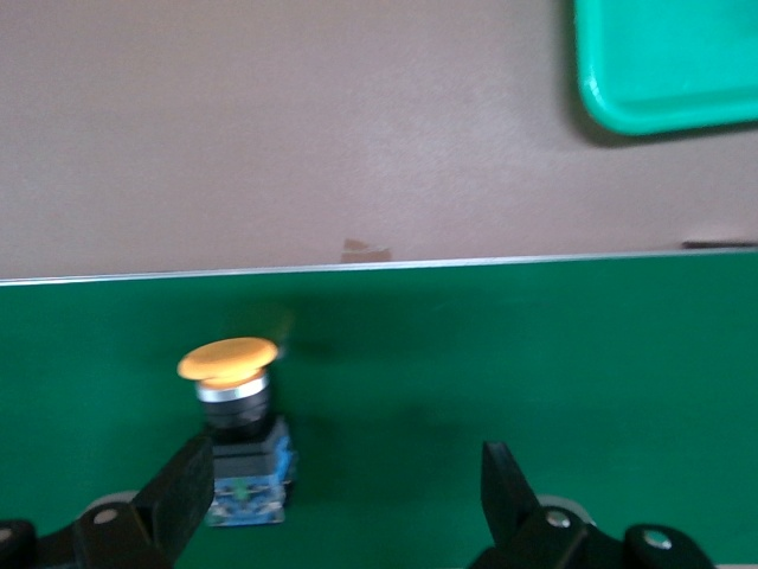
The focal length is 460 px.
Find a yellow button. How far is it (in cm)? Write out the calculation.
Pixel: (225, 364)
Endpoints: (179, 373), (276, 354)
Size in the image = sqrt((276 - 179)**2 + (373 - 354)**2) = 99 px
True size ~ 4.0 cm
Depth = focal length * true size / size in the image = 460 * 4.0 / 99 = 18.6 cm
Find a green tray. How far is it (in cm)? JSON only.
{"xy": [669, 64], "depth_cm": 25.5}
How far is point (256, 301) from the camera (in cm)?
21.0
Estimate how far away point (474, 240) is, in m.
0.274
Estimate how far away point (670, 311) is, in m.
0.203
